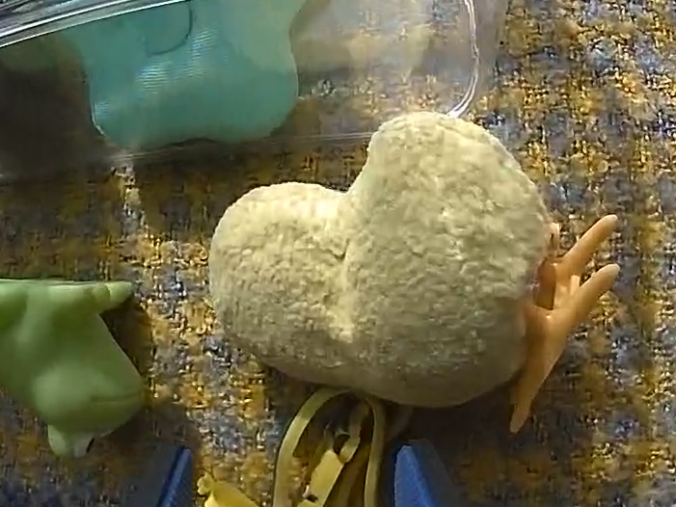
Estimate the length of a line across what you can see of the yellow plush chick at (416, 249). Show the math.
Actual span: about 6.3 cm
Endpoints: (331, 385), (490, 135)
Apparent span = sqrt((490 - 331)^2 + (385 - 135)^2) = 296 px
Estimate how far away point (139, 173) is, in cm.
17.6
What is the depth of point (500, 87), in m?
0.15
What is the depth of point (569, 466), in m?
0.14
